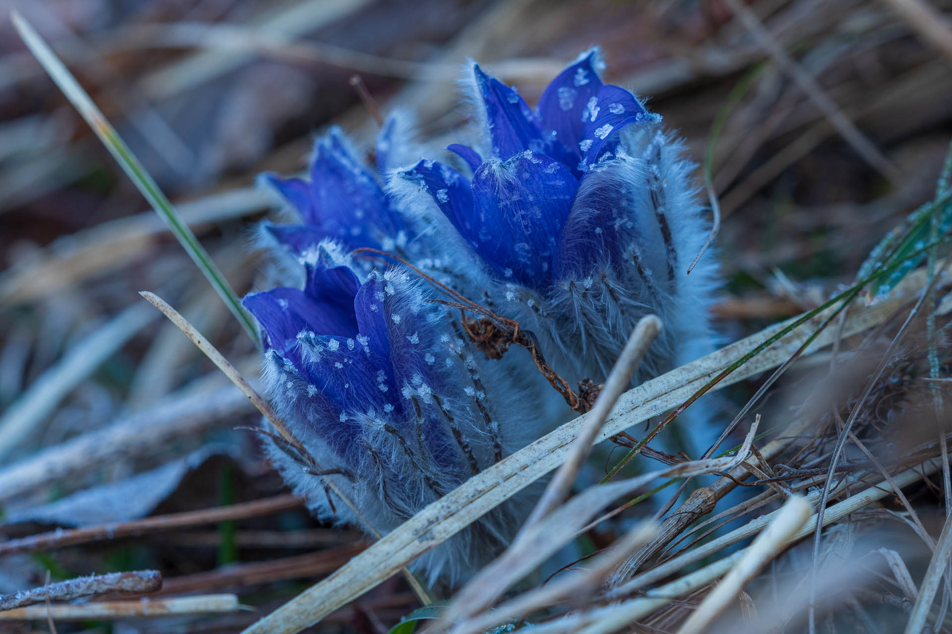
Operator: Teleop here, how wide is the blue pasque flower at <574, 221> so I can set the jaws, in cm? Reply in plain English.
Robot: The width of the blue pasque flower at <574, 221> is 3.5 centimetres.
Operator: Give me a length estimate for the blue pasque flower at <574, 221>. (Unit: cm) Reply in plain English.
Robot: Along its longest axis, the blue pasque flower at <574, 221> measures 5.1 centimetres.
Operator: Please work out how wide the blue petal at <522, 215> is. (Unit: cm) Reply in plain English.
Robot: To grasp the blue petal at <522, 215>, the gripper must open about 1.2 centimetres.
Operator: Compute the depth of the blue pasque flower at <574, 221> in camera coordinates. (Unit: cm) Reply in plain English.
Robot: In this image, the depth of the blue pasque flower at <574, 221> is roughly 13.1 centimetres.
